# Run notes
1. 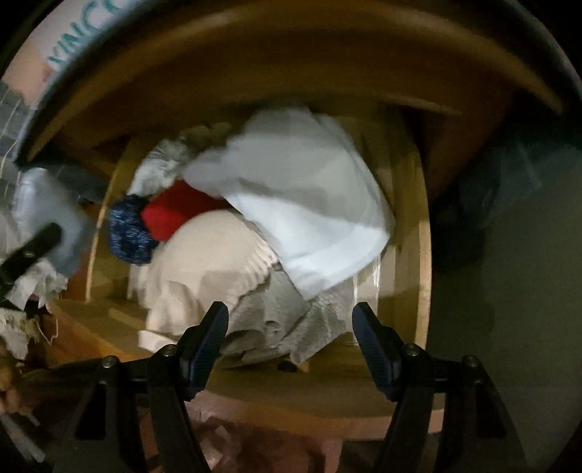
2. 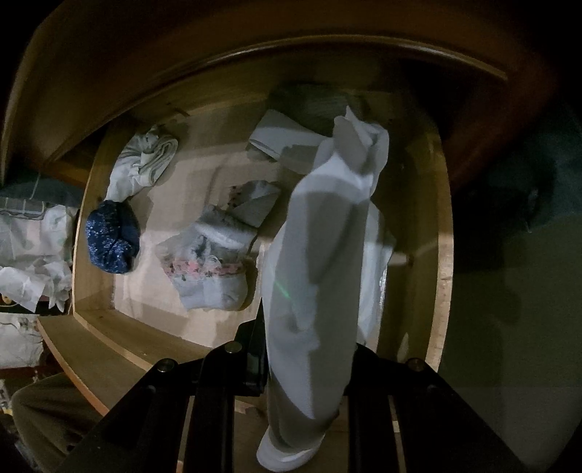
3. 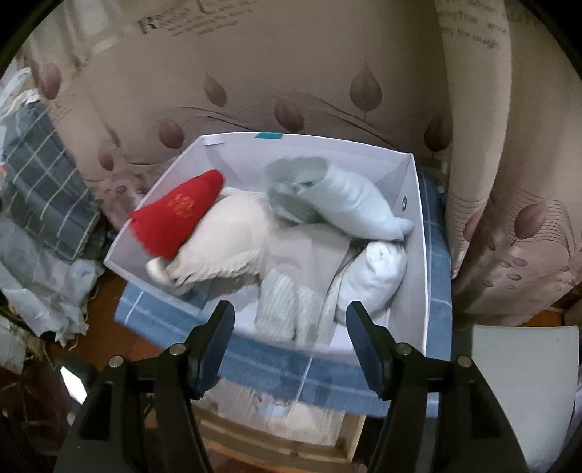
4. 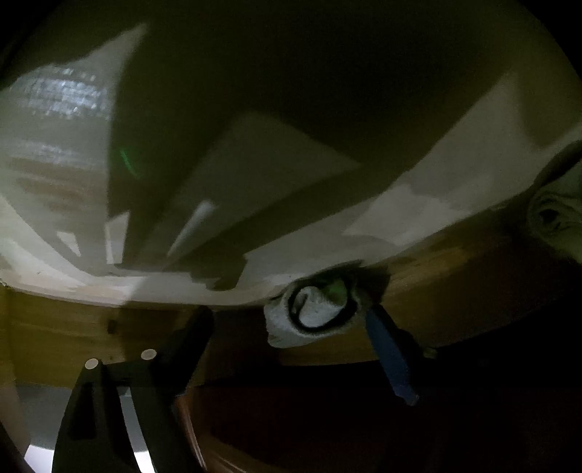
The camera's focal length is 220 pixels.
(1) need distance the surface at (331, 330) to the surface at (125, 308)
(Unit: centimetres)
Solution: approx. 14.9 centimeters
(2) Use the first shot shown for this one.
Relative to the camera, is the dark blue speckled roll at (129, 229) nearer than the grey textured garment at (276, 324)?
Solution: no
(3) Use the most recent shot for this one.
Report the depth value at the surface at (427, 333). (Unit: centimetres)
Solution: approx. 14.1 centimeters
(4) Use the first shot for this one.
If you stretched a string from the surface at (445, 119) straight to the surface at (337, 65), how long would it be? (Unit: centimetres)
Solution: approx. 9.3 centimeters
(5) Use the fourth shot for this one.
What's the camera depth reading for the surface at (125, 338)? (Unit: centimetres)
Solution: approx. 12.6 centimeters
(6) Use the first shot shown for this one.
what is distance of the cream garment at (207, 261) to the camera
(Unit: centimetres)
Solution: approx. 16.7 centimeters
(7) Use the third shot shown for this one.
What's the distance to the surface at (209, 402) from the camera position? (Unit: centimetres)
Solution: approx. 36.6 centimeters
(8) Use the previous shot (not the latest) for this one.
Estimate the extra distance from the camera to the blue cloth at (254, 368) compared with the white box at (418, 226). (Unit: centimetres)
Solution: approx. 3.4 centimeters
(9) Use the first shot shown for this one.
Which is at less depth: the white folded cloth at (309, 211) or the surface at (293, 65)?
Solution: the surface at (293, 65)
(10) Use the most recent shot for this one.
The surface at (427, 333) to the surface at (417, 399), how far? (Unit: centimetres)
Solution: approx. 10.8 centimeters
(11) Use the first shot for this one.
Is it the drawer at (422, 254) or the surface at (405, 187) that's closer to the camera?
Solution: the drawer at (422, 254)
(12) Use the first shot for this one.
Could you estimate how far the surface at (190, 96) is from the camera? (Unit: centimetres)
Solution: approx. 11.6 centimeters
